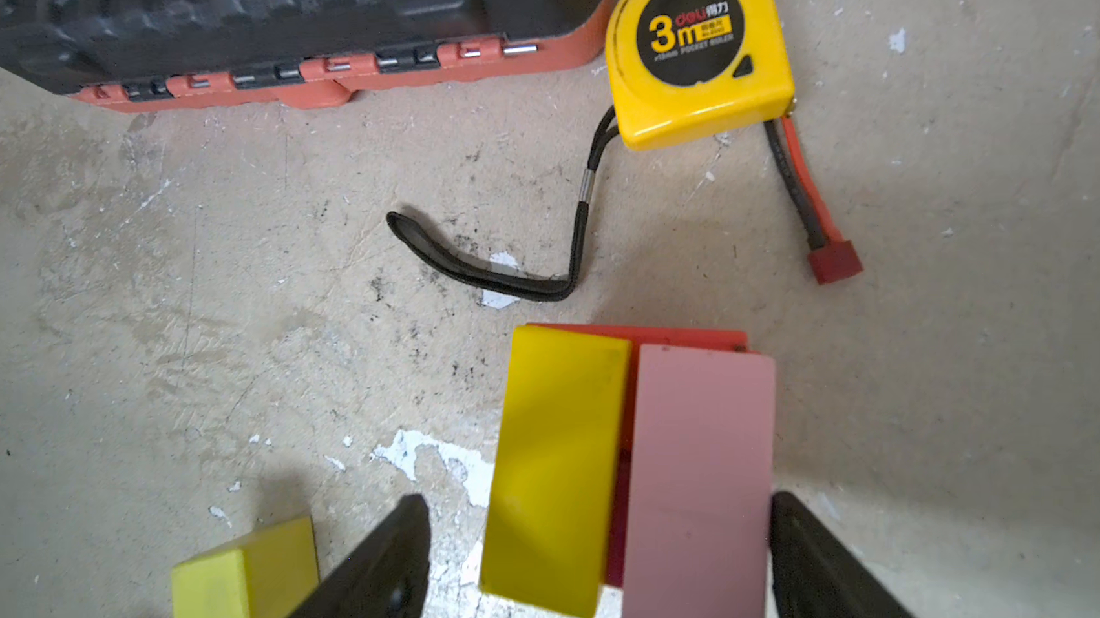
Which way, closer to the camera or farther from it, must the pale pink wooden bar block at (696, 504) be carried to arrive at the round yellow tape measure at (696, 54)?
Farther.
On the screen, to get to the round yellow tape measure at (696, 54), which vertical direction does the pale pink wooden bar block at (696, 504) need to take?
Up.
From what you can see, is the yellow wooden bar block at (552, 470) too wide to fit between fingers opened to 52 mm?
No.
Camera directions only: what left/right, up/down and forward/back move takes the yellow wooden bar block at (552, 470) to the pale pink wooden bar block at (696, 504)? Measure in mm.
Right 31 mm, down 4 mm, back 7 mm.
